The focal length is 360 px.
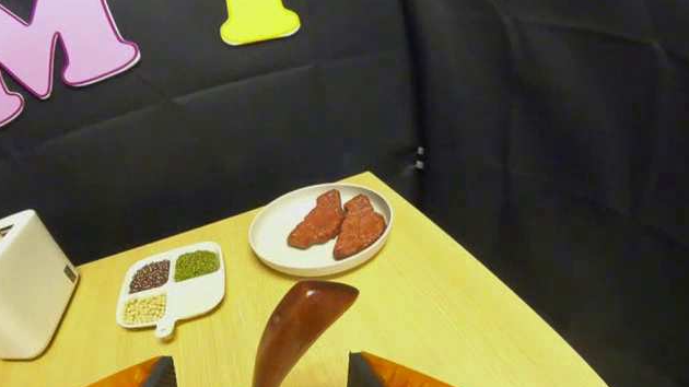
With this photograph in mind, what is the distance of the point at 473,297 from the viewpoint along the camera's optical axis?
345mm

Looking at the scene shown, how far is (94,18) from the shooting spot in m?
0.426

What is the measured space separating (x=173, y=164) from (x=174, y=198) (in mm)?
80

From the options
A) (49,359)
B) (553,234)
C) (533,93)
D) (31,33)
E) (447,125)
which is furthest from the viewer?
(447,125)

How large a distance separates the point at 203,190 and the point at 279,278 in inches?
13.22

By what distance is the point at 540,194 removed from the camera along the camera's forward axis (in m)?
0.667

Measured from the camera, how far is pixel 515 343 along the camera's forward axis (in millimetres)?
280

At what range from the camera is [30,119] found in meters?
0.427

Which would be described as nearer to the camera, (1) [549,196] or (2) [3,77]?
(2) [3,77]

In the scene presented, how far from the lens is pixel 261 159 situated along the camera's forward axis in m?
0.694

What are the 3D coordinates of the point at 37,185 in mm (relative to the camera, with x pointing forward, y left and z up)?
(474, 570, 26)

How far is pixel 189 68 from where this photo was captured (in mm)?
556

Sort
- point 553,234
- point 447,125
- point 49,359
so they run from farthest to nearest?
1. point 447,125
2. point 553,234
3. point 49,359

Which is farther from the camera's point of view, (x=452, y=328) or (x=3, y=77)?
(x=3, y=77)

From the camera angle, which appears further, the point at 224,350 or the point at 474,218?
the point at 474,218

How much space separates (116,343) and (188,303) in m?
0.115

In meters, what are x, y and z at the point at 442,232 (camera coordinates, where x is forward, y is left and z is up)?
(0.455, -0.133, -0.056)

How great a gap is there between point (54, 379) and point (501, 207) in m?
0.899

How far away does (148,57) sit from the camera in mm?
509

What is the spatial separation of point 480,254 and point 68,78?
1.011 meters

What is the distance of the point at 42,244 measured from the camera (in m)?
0.370

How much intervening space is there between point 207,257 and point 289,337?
37.0 cm

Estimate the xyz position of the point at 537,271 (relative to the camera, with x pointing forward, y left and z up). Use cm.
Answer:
(72.2, -47.1, -19.5)
